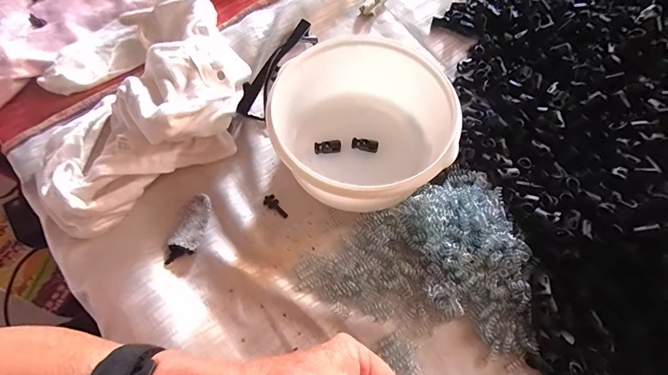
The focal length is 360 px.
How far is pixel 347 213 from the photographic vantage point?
0.34m

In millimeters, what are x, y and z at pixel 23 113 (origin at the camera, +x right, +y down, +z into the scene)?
(-348, -83, 402)

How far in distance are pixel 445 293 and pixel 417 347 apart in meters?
0.05

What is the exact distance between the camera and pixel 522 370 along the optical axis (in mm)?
295

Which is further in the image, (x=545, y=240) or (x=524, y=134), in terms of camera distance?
(x=524, y=134)

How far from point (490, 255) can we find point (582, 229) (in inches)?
3.12

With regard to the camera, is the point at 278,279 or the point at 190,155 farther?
the point at 190,155

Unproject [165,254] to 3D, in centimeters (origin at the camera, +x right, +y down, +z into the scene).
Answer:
(-15.2, 6.1, 32.3)

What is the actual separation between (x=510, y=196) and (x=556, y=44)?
0.19 meters

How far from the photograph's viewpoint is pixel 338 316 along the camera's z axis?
11.99 inches

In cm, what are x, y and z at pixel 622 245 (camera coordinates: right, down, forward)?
(23.6, 4.7, 29.2)

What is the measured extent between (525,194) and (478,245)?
2.67 inches

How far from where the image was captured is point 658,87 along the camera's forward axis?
333 millimetres

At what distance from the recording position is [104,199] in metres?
0.31

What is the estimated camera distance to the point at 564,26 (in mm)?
388

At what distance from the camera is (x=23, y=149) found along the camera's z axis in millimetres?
370

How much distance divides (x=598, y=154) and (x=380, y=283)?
0.24 metres

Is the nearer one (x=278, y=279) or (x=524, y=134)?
(x=278, y=279)

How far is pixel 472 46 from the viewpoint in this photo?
1.392 ft

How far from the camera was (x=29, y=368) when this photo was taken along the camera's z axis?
0.665 ft

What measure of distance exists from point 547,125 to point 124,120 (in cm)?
40.3
